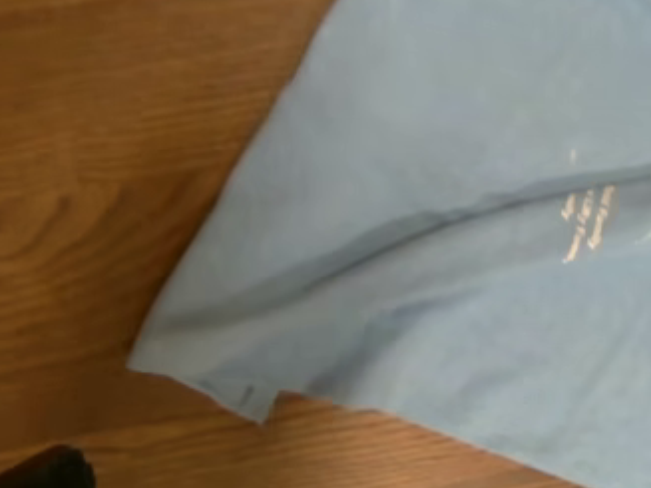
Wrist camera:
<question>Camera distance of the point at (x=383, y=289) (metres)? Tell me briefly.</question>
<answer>It's 0.342 meters away.</answer>
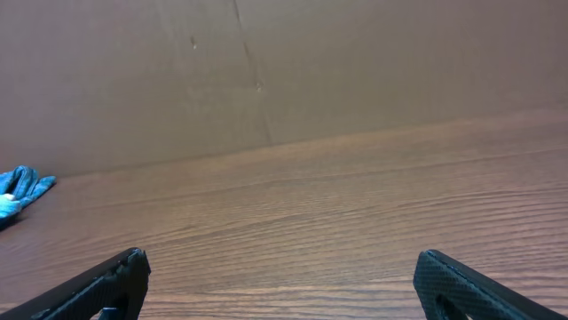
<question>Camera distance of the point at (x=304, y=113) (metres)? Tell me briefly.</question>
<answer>It's 0.607 meters away.</answer>
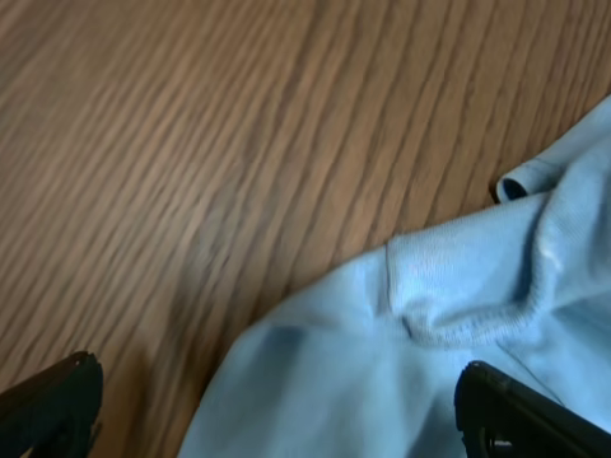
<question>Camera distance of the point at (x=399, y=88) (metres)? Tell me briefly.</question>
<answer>It's 0.163 meters away.</answer>
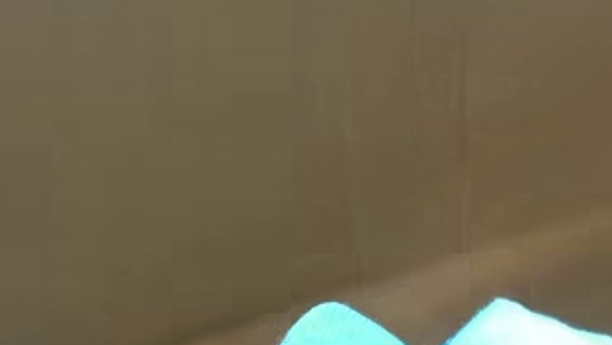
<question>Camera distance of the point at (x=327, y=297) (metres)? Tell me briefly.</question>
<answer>It's 0.828 meters away.</answer>
